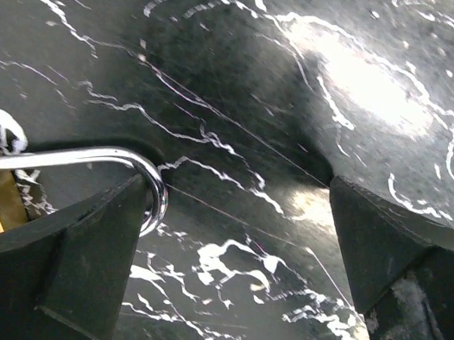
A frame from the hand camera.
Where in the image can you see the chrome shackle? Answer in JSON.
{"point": [94, 157]}

